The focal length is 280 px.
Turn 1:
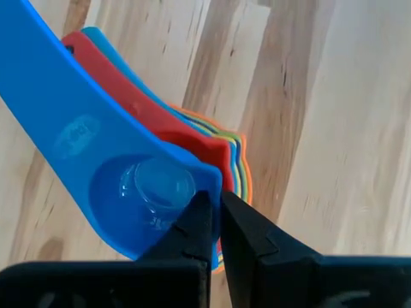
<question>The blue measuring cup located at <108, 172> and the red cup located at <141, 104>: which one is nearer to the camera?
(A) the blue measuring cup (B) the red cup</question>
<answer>(A) the blue measuring cup</answer>
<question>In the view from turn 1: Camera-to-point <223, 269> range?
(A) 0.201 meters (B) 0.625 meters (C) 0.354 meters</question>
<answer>(A) 0.201 meters</answer>
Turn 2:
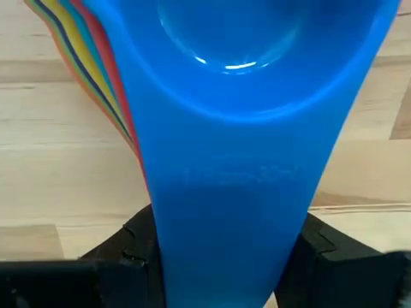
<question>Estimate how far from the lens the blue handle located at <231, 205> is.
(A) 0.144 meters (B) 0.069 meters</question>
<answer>(B) 0.069 meters</answer>
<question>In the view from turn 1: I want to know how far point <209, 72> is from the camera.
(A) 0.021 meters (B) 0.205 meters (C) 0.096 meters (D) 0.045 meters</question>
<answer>(B) 0.205 meters</answer>
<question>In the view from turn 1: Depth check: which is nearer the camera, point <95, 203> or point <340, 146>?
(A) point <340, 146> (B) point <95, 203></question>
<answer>(B) point <95, 203></answer>
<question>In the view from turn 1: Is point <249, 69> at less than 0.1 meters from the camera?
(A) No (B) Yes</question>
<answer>(A) No</answer>
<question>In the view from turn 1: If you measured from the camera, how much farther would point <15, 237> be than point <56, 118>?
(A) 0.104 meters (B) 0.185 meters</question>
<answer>(A) 0.104 meters</answer>
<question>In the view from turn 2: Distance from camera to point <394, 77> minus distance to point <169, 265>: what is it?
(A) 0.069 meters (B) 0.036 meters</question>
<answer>(A) 0.069 meters</answer>
